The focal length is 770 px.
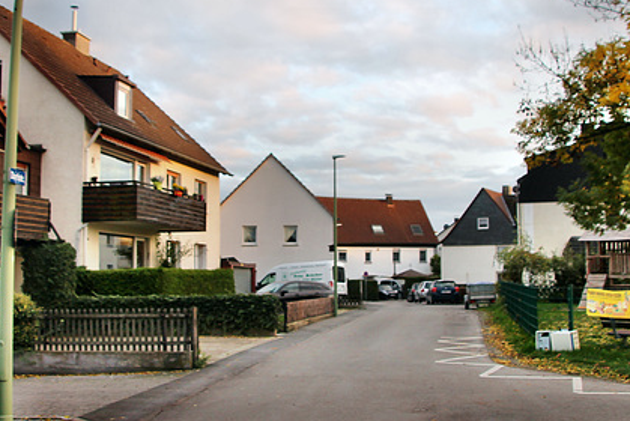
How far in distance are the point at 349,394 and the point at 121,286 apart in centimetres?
1438

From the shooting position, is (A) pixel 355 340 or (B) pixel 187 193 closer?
(A) pixel 355 340

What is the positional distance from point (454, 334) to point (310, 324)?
651cm

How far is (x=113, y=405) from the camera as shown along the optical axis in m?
11.0

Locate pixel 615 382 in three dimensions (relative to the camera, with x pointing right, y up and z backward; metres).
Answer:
(4.76, -2.72, -12.06)

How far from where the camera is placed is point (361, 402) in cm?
1071

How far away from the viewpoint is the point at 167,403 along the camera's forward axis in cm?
1113

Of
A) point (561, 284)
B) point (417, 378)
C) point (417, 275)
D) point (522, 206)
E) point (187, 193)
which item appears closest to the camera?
point (417, 378)

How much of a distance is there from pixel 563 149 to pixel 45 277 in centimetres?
1697

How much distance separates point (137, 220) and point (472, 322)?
12.6m

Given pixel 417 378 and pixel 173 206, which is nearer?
pixel 417 378

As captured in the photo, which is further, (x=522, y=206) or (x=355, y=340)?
(x=522, y=206)

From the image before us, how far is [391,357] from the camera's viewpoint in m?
16.5

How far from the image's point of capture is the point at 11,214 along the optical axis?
850 cm

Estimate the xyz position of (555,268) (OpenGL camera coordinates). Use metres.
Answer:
(13.10, -3.16, -41.58)

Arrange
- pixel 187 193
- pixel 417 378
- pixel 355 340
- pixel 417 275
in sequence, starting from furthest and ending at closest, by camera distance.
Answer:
pixel 417 275 → pixel 187 193 → pixel 355 340 → pixel 417 378

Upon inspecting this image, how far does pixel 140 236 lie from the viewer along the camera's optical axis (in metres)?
29.3

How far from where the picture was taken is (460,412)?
31.8ft

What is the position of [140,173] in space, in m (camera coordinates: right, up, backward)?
(-6.69, 1.41, -29.41)

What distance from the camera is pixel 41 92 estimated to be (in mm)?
25490

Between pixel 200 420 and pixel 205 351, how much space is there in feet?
27.0

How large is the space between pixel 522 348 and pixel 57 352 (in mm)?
9531

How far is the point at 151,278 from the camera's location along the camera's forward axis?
24495 millimetres
